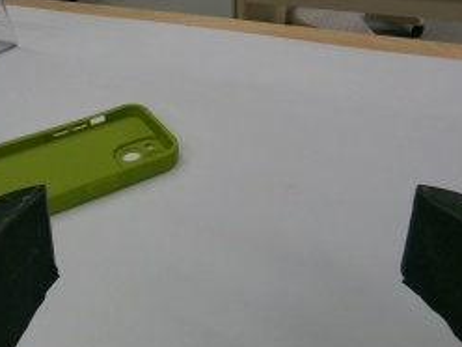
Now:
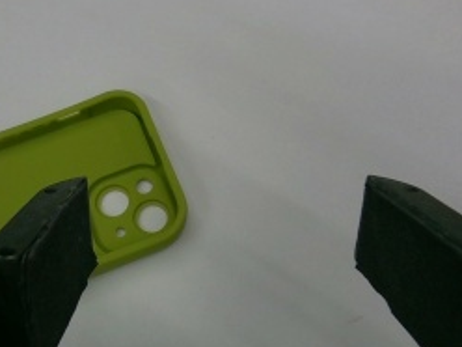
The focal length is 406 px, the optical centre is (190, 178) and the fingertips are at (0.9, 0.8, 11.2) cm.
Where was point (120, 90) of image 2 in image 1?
[131, 103]
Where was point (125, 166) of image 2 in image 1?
[137, 139]
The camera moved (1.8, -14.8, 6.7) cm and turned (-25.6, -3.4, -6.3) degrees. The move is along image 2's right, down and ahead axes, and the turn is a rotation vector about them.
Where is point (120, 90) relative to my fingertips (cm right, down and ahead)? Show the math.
Match in image 1: (131, 103)
Lens distortion: small
Without the rotation = (131, 103) rotated by (25.6, 3.4, 6.3) degrees = (168, -123)
Disparity in y = -123 - 90 = -213 px
Pixels from centre = -123 - 178 = -301 px
Depth = (focal length * move down - pixels from centre * move ahead) / disparity = (406 * (-14.8) - (-301) * 6.7) / (-213) = (-6008.8 - (-2016.7)) / (-213) = -3992.1 / (-213) = 18.7 cm
Right of the camera = (x - centre x) * depth / focal length = (120 - 190) * 18.7 / 406 = -3.2 cm
Down from the camera = (y - centre y) * depth / focal length = (90 - 178) * 18.7 / 406 = -4.1 cm
Offset = (right, down, depth) - fingertips = (-3.2, -4.1, 18.7) - (0.9, 0.8, 11.2) = (-4.1, -4.9, 7.5) cm
Between the fingers? no
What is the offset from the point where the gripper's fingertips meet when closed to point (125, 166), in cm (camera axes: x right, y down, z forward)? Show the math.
Match in image 1: (137, 139)
Lens distortion: small
Without the rotation = (137, 139) rotated by (25.6, 3.4, 6.3) degrees = (172, -71)
Disparity in y = -71 - 166 = -237 px
Pixels from centre = -71 - 178 = -249 px
Depth = (focal length * move down - pixels from centre * move ahead) / disparity = (406 * (-14.8) - (-249) * 6.7) / (-237) = (-6008.8 - (-1668.3)) / (-237) = -4340.5 / (-237) = 18.3 cm
Right of the camera = (x - centre x) * depth / focal length = (125 - 190) * 18.3 / 406 = -2.9 cm
Down from the camera = (y - centre y) * depth / focal length = (166 - 178) * 18.3 / 406 = -0.5 cm
Offset = (right, down, depth) - fingertips = (-2.9, -0.5, 18.3) - (0.9, 0.8, 11.2) = (-3.8, -1.3, 7.1) cm
Between the fingers? no
